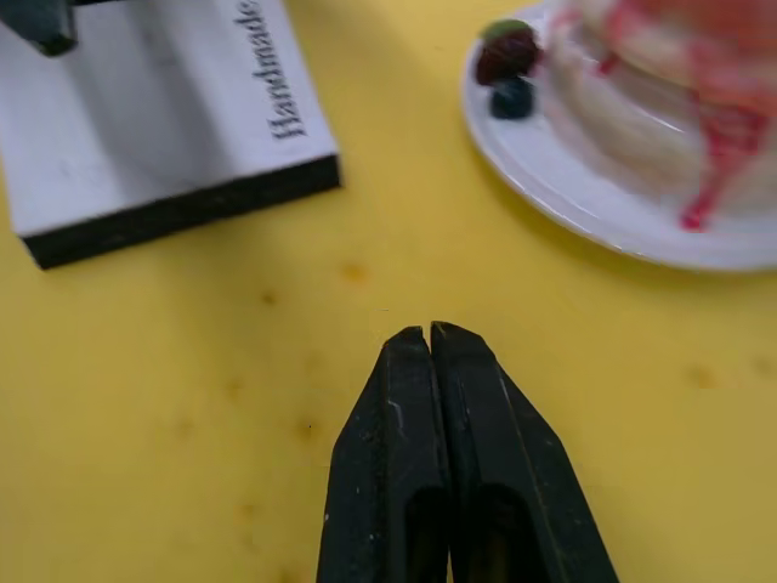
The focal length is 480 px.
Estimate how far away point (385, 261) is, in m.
0.13
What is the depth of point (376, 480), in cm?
6.1
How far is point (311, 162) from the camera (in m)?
0.13
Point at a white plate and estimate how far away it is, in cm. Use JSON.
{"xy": [527, 152], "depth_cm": 13.6}
